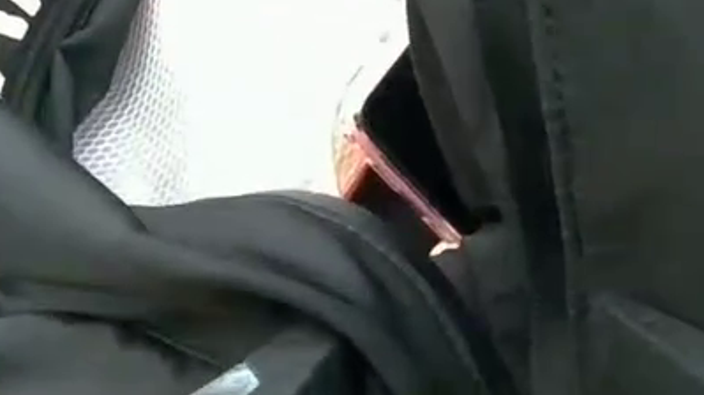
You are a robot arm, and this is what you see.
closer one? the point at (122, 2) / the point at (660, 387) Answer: point at (660, 387)
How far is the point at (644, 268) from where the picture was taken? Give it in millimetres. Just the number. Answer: 95
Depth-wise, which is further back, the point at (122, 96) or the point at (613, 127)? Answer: point at (122, 96)
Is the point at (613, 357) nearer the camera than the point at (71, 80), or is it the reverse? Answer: point at (613, 357)
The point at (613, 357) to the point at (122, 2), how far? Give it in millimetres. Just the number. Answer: 202
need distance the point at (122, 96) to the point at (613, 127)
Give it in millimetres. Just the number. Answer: 179
